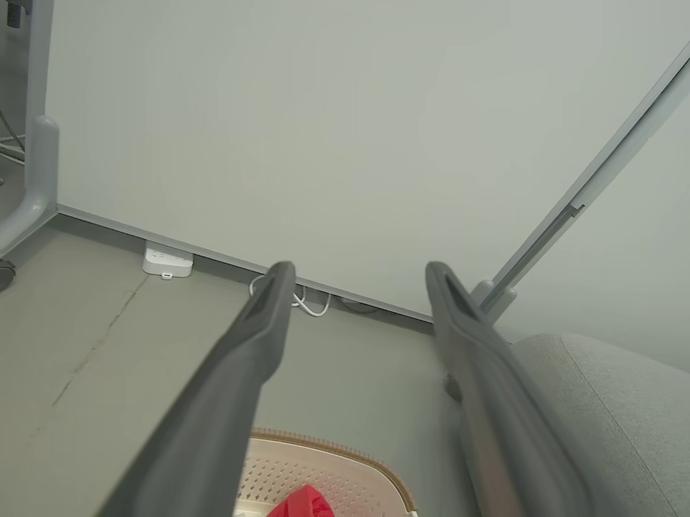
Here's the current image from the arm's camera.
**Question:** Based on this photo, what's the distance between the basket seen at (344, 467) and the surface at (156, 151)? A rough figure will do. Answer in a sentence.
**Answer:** It's about 613 mm.

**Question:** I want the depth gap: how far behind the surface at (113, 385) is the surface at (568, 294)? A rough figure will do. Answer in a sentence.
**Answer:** The surface at (568, 294) sits 337 mm further back.

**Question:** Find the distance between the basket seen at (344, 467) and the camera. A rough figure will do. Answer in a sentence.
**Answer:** That's 473 mm.

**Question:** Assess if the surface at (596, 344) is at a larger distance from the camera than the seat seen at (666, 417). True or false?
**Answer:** True.

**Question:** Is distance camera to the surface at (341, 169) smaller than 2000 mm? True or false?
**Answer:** True.

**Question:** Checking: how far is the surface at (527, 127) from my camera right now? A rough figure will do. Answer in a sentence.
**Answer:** That's 639 mm.

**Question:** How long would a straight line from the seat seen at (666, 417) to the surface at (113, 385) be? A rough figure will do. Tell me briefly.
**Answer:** Estimated: 823 mm.

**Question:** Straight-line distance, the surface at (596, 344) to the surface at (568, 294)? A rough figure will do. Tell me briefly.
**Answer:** Looks like 366 mm.

